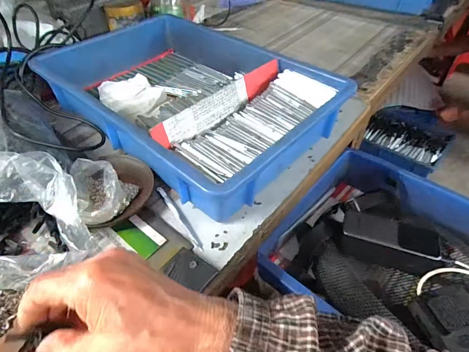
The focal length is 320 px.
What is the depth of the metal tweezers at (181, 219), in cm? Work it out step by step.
Opposite edges: (159, 187), (203, 249)
Physical span parallel to the image plane ≈ 9.1 cm
Span in pixels = √((203 - 159)² + (249 - 187)²) = 76 px
Depth = focal length · physical span / span in pixels = 320 · 9.1 / 76 = 38.3 cm
